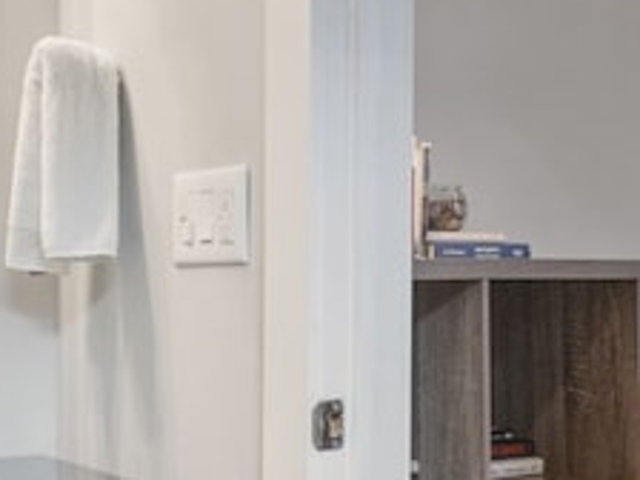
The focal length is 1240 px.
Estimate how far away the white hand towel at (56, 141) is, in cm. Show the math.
Endpoints: (69, 39), (60, 273)
Real span ≈ 30.7 cm
Span in the image = √((69 − 60)² + (273 − 39)²) = 234 px
Depth = focal length × real span ÷ span in the image = 1240 × 30.7 ÷ 234 = 162.7 cm
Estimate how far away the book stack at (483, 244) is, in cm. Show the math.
Endpoints: (423, 245), (531, 249)
Real span ≈ 16.4 cm
Span in the image = √((531 − 423)² + (249 − 245)²) = 108 px
Depth = focal length × real span ÷ span in the image = 1240 × 16.4 ÷ 108 = 188.3 cm
